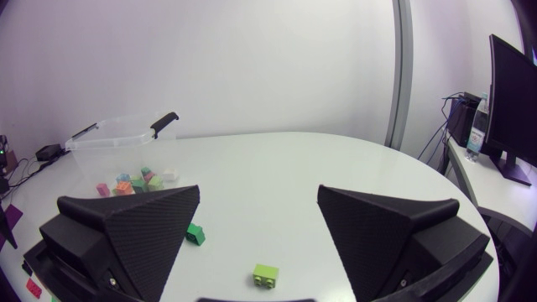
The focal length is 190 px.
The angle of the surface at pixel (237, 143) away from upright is 90°.
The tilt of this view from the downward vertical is 64°.
